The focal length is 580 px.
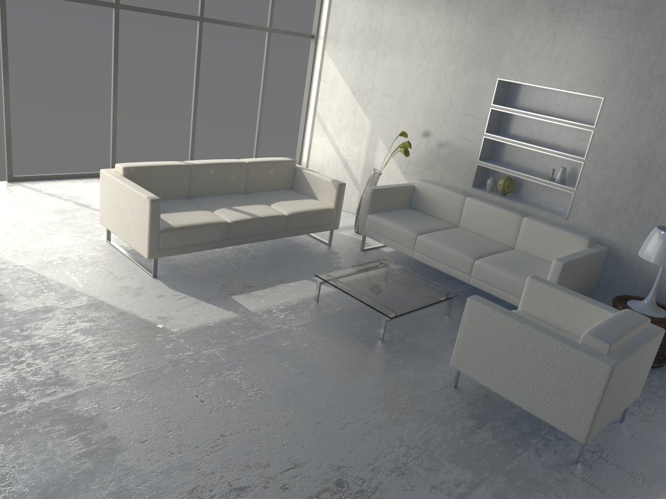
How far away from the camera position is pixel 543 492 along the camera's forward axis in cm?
264

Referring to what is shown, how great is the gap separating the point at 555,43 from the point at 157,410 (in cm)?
400

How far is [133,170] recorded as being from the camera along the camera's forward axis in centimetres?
434

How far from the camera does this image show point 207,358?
3.24m

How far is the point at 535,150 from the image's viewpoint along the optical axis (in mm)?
4828

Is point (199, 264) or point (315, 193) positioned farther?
point (315, 193)

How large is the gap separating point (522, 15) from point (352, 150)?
224cm

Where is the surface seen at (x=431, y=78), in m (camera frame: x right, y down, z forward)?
(0.93, -1.62, 5.47)

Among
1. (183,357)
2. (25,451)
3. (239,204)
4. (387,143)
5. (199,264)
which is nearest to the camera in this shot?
(25,451)

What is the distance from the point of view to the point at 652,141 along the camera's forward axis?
419 cm

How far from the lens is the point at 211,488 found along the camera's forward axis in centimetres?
236

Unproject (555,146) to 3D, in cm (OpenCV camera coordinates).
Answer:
(190, -88, 493)

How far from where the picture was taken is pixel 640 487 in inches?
109

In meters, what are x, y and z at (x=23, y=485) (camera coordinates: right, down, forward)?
(-1.19, 0.91, 2.23)

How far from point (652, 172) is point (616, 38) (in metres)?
1.03

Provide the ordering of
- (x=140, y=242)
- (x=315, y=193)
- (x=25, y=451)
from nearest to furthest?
1. (x=25, y=451)
2. (x=140, y=242)
3. (x=315, y=193)

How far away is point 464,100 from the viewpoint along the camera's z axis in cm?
525

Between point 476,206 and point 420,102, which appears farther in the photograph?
point 420,102

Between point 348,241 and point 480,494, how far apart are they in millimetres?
3192

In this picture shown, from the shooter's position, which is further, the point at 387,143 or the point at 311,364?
the point at 387,143

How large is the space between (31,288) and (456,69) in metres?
3.92

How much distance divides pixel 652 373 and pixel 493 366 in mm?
1565

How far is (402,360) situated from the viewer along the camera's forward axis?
3.55 metres
